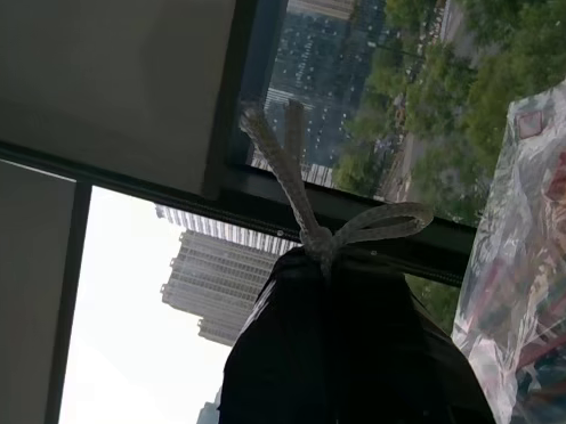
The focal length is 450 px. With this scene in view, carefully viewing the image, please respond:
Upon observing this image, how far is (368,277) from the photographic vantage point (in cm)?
7.8

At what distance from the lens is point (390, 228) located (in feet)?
0.33

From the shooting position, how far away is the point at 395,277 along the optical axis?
0.08 meters

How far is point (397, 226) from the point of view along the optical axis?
3.93 inches

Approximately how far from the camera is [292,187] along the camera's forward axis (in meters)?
0.09

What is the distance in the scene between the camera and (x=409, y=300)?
0.240 feet

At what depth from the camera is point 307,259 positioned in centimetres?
8.7

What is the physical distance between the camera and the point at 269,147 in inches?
3.64
